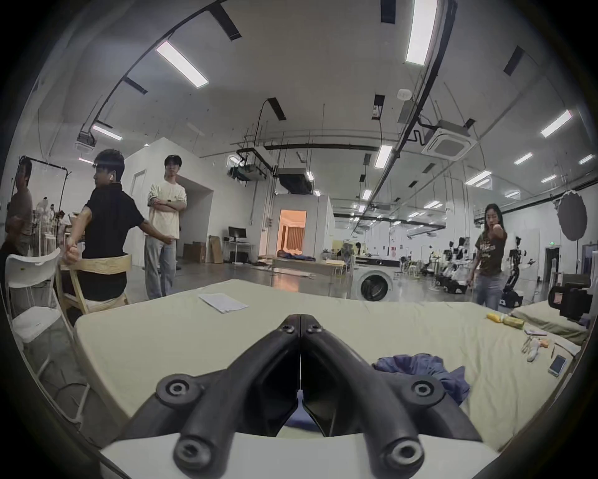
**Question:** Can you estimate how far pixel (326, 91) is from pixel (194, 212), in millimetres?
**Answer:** Best guess: 5637 mm.

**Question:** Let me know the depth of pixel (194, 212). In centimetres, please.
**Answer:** The depth is 522.6 cm.

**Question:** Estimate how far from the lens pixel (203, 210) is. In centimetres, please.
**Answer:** Roughly 515.6 cm from the viewpoint.

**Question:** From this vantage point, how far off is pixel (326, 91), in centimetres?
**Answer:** About 389.1 cm.

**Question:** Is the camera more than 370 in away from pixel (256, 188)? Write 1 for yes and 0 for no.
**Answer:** 0

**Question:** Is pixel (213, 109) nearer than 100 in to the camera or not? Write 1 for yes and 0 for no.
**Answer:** 0

